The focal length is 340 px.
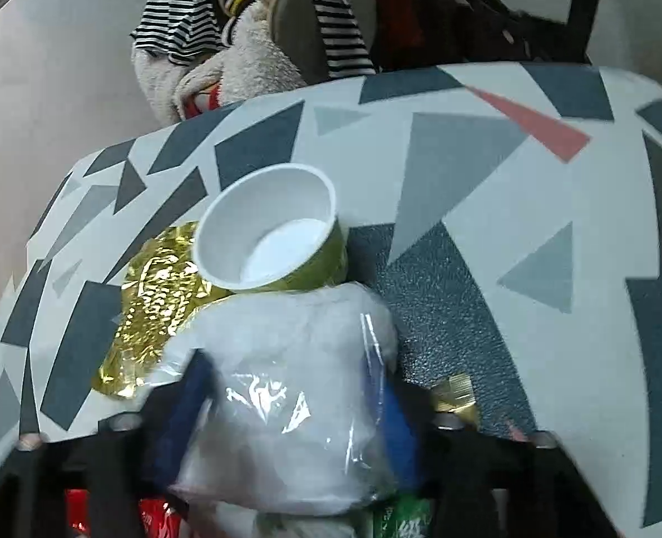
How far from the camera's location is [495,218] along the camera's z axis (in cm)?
19.7

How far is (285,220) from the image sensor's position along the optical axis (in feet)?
0.686

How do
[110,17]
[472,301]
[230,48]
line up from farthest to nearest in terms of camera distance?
[110,17], [230,48], [472,301]

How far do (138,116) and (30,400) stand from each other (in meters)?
0.925

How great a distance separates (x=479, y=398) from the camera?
147 mm

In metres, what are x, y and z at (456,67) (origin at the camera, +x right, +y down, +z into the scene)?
(0.142, -0.215, 0.306)

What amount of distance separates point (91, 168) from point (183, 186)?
0.288m

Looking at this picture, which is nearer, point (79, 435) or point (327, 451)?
point (327, 451)

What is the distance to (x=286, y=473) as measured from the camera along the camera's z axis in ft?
0.306

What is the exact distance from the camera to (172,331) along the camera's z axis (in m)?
0.191

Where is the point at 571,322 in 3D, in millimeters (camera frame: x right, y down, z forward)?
(130, 28, 149)

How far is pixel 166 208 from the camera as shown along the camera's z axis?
0.310m

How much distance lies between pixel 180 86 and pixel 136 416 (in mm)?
756

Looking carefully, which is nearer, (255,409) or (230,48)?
(255,409)

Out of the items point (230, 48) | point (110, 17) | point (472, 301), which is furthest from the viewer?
point (110, 17)

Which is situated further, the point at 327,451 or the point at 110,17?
the point at 110,17

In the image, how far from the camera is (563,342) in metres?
0.145

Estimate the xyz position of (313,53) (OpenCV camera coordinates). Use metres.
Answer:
(-0.018, -0.345, 0.471)

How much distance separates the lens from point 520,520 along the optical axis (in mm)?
51

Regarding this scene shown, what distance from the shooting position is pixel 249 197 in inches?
8.06

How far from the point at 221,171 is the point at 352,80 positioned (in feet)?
0.585

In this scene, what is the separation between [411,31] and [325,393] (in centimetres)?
81.5

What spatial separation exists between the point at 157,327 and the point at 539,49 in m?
0.830
